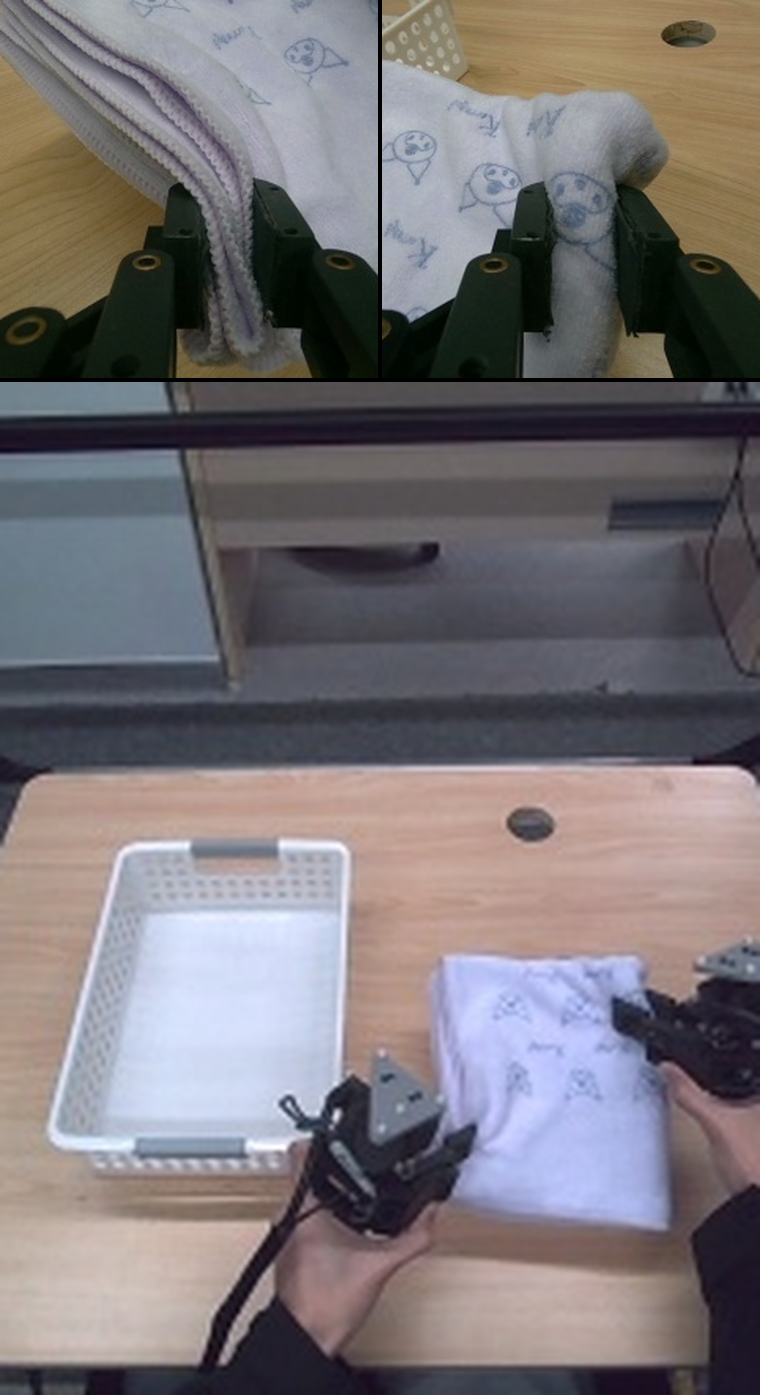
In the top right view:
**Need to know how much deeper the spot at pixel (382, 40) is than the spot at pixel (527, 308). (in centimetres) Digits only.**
17.4

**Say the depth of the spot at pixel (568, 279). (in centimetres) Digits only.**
8.5

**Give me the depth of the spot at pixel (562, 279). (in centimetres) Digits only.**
8.6

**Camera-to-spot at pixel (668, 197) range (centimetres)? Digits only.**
22.3

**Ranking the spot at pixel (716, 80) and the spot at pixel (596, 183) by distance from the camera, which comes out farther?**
spot at pixel (716, 80)

